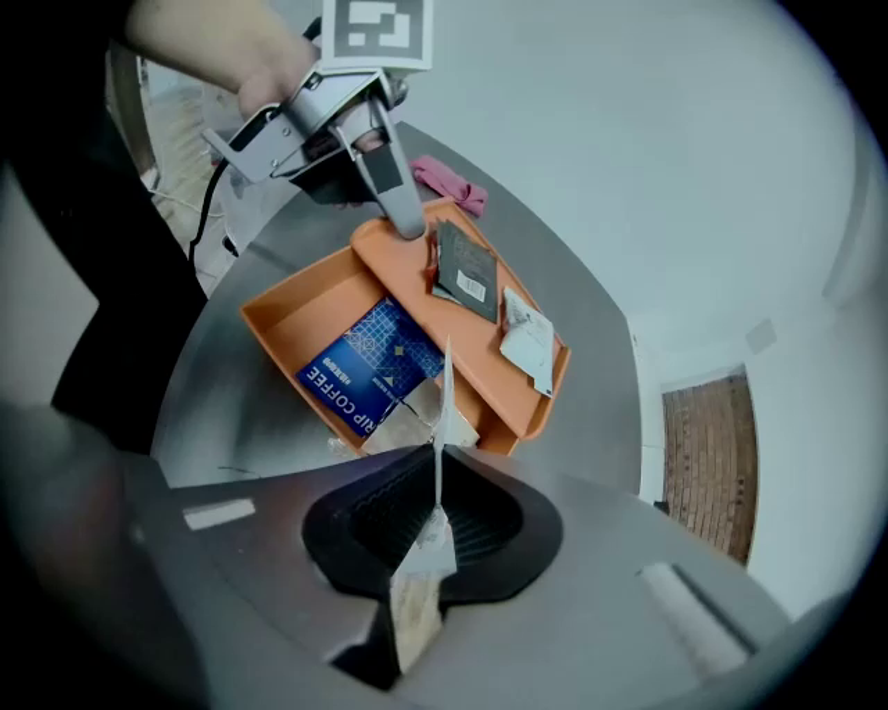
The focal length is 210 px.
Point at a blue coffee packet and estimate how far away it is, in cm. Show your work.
Location: (365, 365)
Edge pixels: (343, 335), (402, 401)
Span in the image = √((402 − 343)² + (401 − 335)²) = 89 px
True span ≈ 8.3 cm
Distance from the camera = focal length × true span ÷ span in the image = 210 × 8.3 ÷ 89 = 19.6 cm
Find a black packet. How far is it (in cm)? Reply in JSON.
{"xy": [465, 271], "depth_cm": 18.6}
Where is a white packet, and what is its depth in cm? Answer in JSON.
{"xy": [527, 333], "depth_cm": 18.8}
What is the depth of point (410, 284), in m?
0.17
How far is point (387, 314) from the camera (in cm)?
20.5
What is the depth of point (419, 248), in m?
0.18
